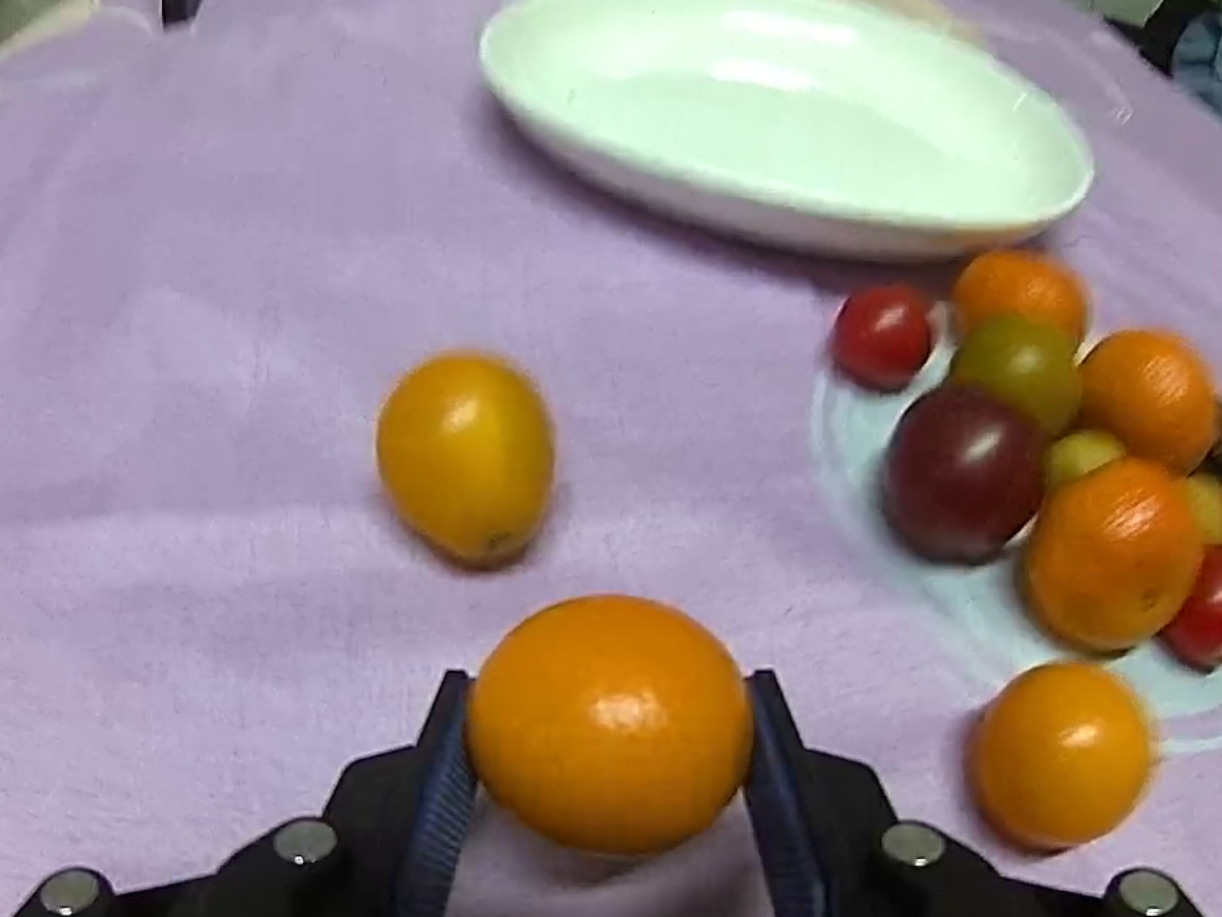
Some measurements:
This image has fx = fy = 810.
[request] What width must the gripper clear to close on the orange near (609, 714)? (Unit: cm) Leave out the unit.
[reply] 3.7
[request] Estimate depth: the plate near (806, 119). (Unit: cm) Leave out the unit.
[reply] 32.1
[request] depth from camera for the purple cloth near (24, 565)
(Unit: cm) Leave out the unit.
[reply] 14.8
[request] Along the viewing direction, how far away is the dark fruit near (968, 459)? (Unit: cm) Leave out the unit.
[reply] 16.2
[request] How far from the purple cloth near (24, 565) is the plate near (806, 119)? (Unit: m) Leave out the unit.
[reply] 0.331
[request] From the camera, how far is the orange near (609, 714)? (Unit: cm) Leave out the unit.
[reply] 9.6
